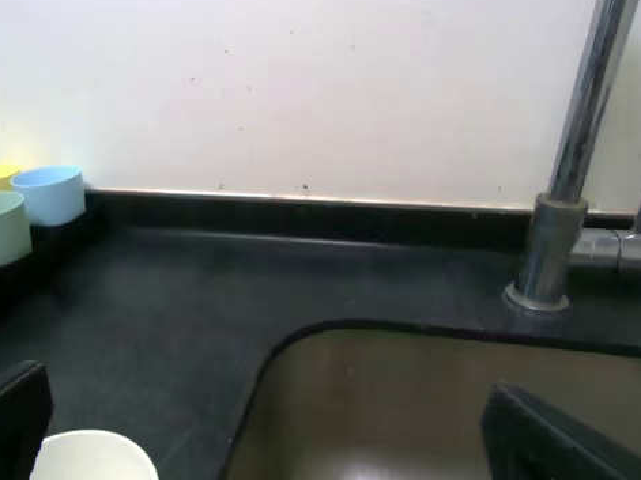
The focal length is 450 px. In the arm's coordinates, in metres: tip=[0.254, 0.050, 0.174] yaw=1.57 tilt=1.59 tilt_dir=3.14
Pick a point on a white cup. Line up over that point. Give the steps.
White cup: at (91, 457)
Where the gripper would land: below the image
Offset right in the image ≈ -0.083 m
Offset up in the image ≈ 0.054 m
Image right, in the arm's axes = (cos(yaw), sin(yaw)) = (cos(1.57), sin(1.57)) = (0.001, 1.000)
Image up, in the arm's axes = (-sin(yaw), cos(yaw)) = (-1.000, 0.001)
Move = offset right · image right + offset up · image up = -0.083 · (0.001, 1.000) + 0.054 · (-1.000, 0.001) = (-0.054, -0.083) m
New position = tip + move = (0.254, 0.050) + (-0.054, -0.083) = (0.200, -0.033) m
Distance to move = √((-0.054)² + (-0.083)²) = 0.099 m
Lined up to begin with (within 0.02 m)? 0.099 ≥ 0.02, so no
